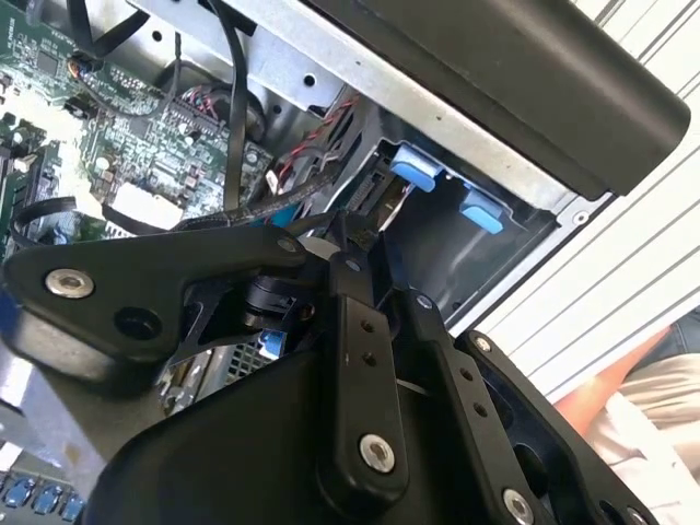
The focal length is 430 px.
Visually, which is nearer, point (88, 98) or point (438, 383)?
point (438, 383)

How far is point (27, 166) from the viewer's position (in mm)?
280

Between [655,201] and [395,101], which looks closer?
[395,101]

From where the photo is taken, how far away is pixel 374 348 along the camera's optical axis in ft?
0.283

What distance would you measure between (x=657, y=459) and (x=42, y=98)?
2.407 feet

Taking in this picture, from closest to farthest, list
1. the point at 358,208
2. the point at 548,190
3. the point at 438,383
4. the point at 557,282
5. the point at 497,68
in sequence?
the point at 438,383
the point at 497,68
the point at 548,190
the point at 358,208
the point at 557,282

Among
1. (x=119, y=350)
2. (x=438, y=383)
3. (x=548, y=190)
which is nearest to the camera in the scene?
(x=119, y=350)

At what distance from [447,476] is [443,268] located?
147 mm

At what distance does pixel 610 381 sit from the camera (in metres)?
0.492

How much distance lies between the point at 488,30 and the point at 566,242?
0.077m

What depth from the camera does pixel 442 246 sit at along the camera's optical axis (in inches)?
8.82

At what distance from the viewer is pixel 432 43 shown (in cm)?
11.4

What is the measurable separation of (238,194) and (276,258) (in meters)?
0.105

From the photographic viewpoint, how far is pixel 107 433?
0.061m

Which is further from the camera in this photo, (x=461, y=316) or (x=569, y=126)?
(x=461, y=316)

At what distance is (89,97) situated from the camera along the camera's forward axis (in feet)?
0.887

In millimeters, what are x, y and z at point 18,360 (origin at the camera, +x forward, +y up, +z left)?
(63, -14, 49)

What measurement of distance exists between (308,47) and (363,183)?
0.181 ft

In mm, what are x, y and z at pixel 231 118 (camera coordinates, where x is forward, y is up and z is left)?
(195, 65, 53)

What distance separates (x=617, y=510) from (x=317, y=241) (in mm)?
92

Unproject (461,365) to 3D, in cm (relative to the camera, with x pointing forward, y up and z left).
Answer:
(9.5, -2.3, -2.5)

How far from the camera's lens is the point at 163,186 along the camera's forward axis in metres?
0.304

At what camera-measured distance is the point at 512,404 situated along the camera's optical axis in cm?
10.3
